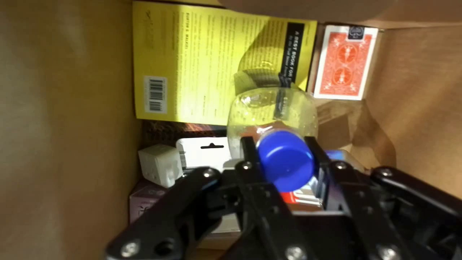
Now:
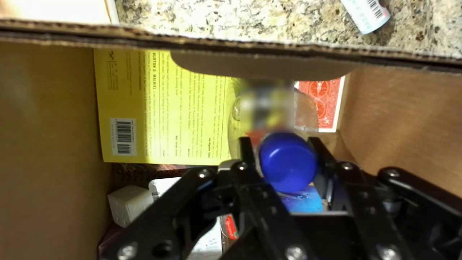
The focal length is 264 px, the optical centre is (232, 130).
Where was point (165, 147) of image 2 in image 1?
[193, 107]
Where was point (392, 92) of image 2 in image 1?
[423, 54]
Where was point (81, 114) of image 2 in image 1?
[119, 67]
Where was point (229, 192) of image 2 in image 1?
on the gripper
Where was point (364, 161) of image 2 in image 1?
[389, 127]
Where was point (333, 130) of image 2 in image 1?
[359, 98]
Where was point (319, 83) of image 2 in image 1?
[347, 49]
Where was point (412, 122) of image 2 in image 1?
[442, 81]
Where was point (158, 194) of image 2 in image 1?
[185, 153]
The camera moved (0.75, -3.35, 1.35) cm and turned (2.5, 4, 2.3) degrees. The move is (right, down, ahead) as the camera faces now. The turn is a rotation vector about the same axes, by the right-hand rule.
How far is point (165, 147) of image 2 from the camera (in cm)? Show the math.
In image 1: (193, 107)
Lens distortion: small
Corrected for the turn = (193, 107) rotated by (-2.5, -4, -2.3) degrees = (173, 120)
Parallax in y = 120 - 147 = -27 px
Pixels from centre = 120 - 130 = -10 px
Depth = (focal length * move down - pixels from centre * move ahead) / parallax = (264 * (-3.35) - (-10) * 1.35) / (-27) = (-884.4 - (-13.5)) / (-27) = -870.9 / (-27) = 32.3 cm
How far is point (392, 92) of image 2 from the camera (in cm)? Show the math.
In image 1: (423, 54)
Lens distortion: small
Corrected for the turn = (423, 54) rotated by (-2.5, -4, -2.3) degrees = (392, 63)
Parallax in y = 63 - 92 = -29 px
Pixels from centre = 63 - 130 = -67 px
Depth = (focal length * move down - pixels from centre * move ahead) / parallax = (264 * (-3.35) - (-67) * 1.35) / (-29) = (-884.4 - (-90.45)) / (-29) = -793.95 / (-29) = 27.4 cm
